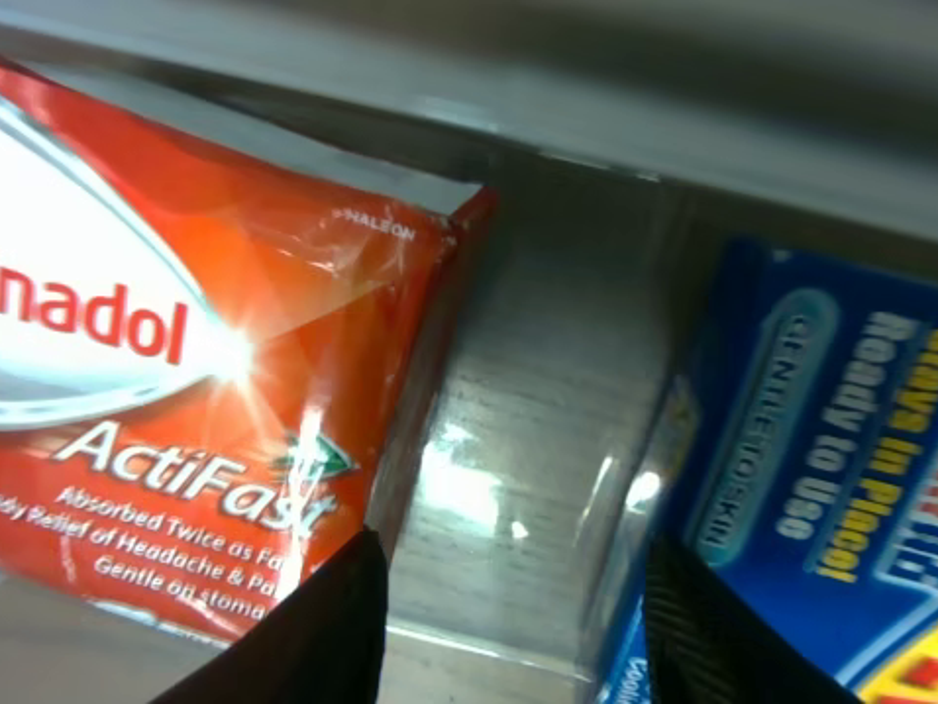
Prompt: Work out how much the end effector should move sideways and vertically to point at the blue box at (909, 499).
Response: Slide 5.8 centimetres right and 1.3 centimetres up.

